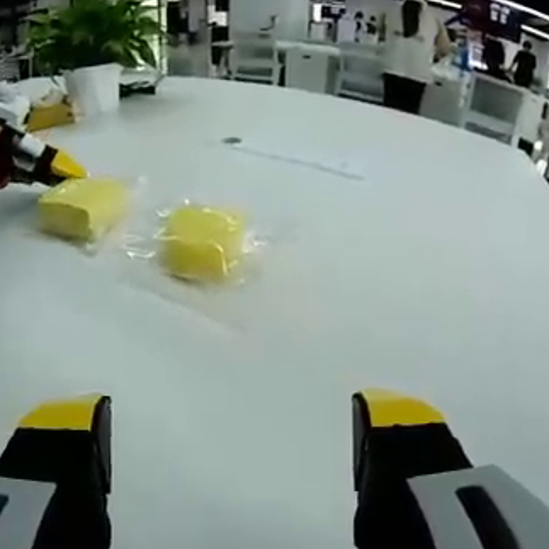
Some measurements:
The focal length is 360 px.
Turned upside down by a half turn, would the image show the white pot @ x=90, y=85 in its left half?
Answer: No.
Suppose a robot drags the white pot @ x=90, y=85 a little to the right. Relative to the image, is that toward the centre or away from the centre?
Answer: Toward the centre.
